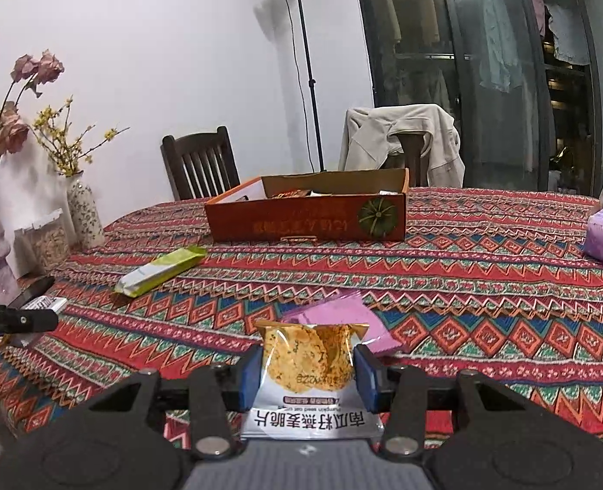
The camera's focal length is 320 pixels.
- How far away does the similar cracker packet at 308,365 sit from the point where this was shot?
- Maybe 4.8 in.
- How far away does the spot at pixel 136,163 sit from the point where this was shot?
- Maybe 37.5 in.
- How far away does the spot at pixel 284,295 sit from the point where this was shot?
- Maybe 13.5 in.
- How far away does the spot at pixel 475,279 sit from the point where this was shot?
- Maybe 12.5 in.
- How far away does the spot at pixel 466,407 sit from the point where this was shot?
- Maybe 2.5 in.
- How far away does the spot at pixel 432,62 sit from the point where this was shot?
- Maybe 72.5 in.
